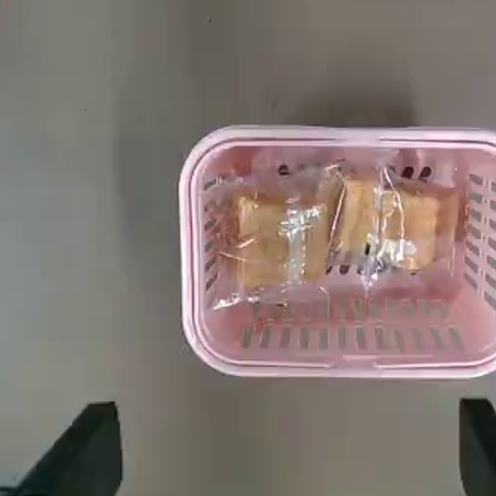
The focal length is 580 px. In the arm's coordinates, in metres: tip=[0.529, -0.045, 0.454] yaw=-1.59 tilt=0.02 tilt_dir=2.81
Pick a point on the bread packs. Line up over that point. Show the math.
Bread packs: pixel (325, 233)
Where the gripper would land: (320, 209)
Offset right in the image: about 0.004 m
Offset up in the image: about -0.020 m
Image right, in the arm's axes = (cos(yaw), sin(yaw)) = (cos(-1.59), sin(-1.59)) = (-0.019, -1.000)
Image up, in the arm's axes = (-sin(yaw), cos(yaw)) = (1.000, -0.019)
Move = offset right * image right + offset up * image up = 0.004 * (-0.019, -1.000) + (-0.020) * (1.000, -0.019) = (-0.020, -0.004) m
New position = tip + move = (0.529, -0.045) + (-0.020, -0.004) = (0.509, -0.049) m
Distance to move = sqrt((-0.020)^2 + (-0.004)^2) = 0.02040 m
Lined up before the move (within 0.02 m)? 0.02040 >= 0.02, so no
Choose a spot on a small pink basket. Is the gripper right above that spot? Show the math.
Small pink basket: pixel (362, 340)
Where the gripper would land: (320, 209)
Offset right in the image: about 0.036 m
Offset up in the image: about -0.119 m
Image right, in the arm's axes = (cos(yaw), sin(yaw)) = (cos(-1.59), sin(-1.59)) = (-0.019, -1.000)
Image up, in the arm's axes = (-sin(yaw), cos(yaw)) = (1.000, -0.019)
Move = offset right * image right + offset up * image up = 0.036 * (-0.019, -1.000) + (-0.119) * (1.000, -0.019) = (-0.120, -0.034) m
New position = tip + move = (0.529, -0.045) + (-0.120, -0.034) = (0.409, -0.079) m
Distance to move = sqrt((-0.120)^2 + (-0.034)^2) = 0.125 m
Lined up (within 0.02 m)? 0.125 >= 0.02, so no
